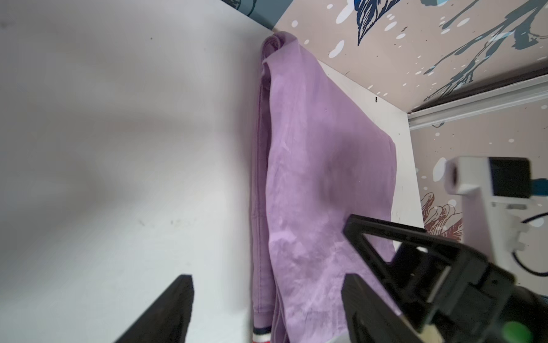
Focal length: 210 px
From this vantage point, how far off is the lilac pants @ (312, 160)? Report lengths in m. About 0.211 meters
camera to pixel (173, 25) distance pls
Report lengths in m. About 0.156 meters
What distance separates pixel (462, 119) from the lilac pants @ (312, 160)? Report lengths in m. About 0.593 meters
